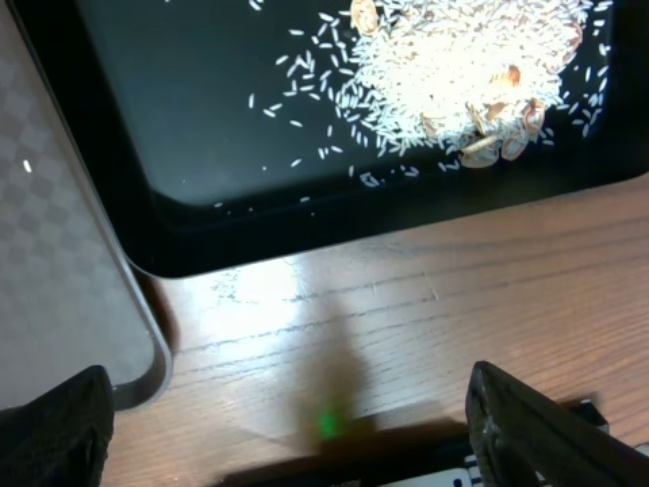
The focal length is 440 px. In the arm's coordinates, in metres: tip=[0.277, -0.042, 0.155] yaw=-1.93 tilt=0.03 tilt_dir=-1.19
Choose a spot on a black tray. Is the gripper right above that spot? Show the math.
Black tray: at (181, 53)
Spot straight below the gripper: (275, 186)
Offset right in the image ≈ -0.047 m
Offset up in the image ≈ 0.069 m
Image right, in the arm's axes = (cos(yaw), sin(yaw)) = (cos(-1.93), sin(-1.93)) = (-0.352, -0.936)
Image up, in the arm's axes = (-sin(yaw), cos(yaw)) = (0.936, -0.352)
Move = offset right × image right + offset up × image up = -0.047 × (-0.352, -0.936) + 0.069 × (0.936, -0.352) = (0.081, 0.020) m
Target = tip + move = (0.277, -0.042) + (0.081, 0.020) = (0.358, -0.022) m
Distance to move = √(0.081² + 0.020²) = 0.083 m
Lined up (within 0.02 m)? 0.083 ≥ 0.02, so no
